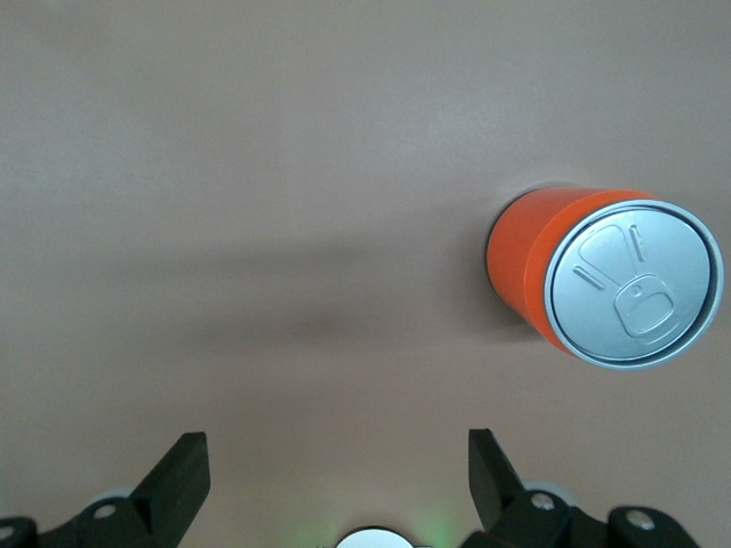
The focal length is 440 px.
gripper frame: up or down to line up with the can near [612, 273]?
Up.
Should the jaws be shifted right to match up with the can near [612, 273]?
Yes.
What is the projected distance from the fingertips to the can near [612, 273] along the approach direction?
25.0 cm.
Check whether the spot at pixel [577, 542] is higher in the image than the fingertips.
No.
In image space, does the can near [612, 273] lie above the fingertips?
Yes.
